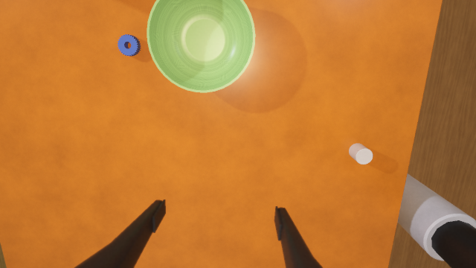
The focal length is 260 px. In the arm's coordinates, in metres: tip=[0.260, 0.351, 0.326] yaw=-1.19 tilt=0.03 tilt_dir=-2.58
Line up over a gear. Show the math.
Gear: at (125, 42)
Where the gripper would land: (234, 119)
Offset right in the picture ≈ -0.157 m
Offset up in the picture ≈ 0.102 m
Picture right, in the arm's axes = (cos(yaw), sin(yaw)) = (cos(-1.19), sin(-1.19)) = (0.372, -0.928)
Picture up, in the arm's axes = (-sin(yaw), cos(yaw)) = (0.928, 0.372)
Move = offset right × picture right + offset up × picture up = -0.157 × (0.372, -0.928) + 0.102 × (0.928, 0.372) = (0.036, 0.184) m
Target = tip + move = (0.260, 0.351) + (0.036, 0.184) = (0.296, 0.535) m
Length of the move = √(0.036² + 0.184²) = 0.187 m
Lined up to begin with (within 0.02 m)? 0.187 ≥ 0.02, so no
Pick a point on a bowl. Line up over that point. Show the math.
Bowl: at (201, 42)
Where the gripper would land: (234, 119)
Offset right in the picture ≈ -0.053 m
Offset up in the picture ≈ 0.108 m
Picture right, in the arm's axes = (cos(yaw), sin(yaw)) = (cos(-1.19), sin(-1.19)) = (0.372, -0.928)
Picture up, in the arm's axes = (-sin(yaw), cos(yaw)) = (0.928, 0.372)
Move = offset right × picture right + offset up × picture up = -0.053 × (0.372, -0.928) + 0.108 × (0.928, 0.372) = (0.081, 0.089) m
Target = tip + move = (0.260, 0.351) + (0.081, 0.089) = (0.341, 0.440) m
Length of the move = √(0.081² + 0.089²) = 0.120 m
Lined up to begin with (within 0.02 m)? 0.120 ≥ 0.02, so no
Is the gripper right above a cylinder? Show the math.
Cylinder: at (361, 153)
Where the gripper would land: (234, 119)
Offset right in the picture ≈ 0.187 m
Offset up in the picture ≈ -0.035 m
Picture right, in the arm's axes = (cos(yaw), sin(yaw)) = (cos(-1.19), sin(-1.19)) = (0.372, -0.928)
Picture up, in the arm's axes = (-sin(yaw), cos(yaw)) = (0.928, 0.372)
Move = offset right × picture right + offset up × picture up = 0.187 × (0.372, -0.928) + (-0.035) × (0.928, 0.372) = (0.037, -0.187) m
Target = tip + move = (0.260, 0.351) + (0.037, -0.187) = (0.297, 0.164) m
Length of the move = √(0.037² + (-0.187)²) = 0.191 m
Lined up (within 0.02 m)? 0.191 ≥ 0.02, so no
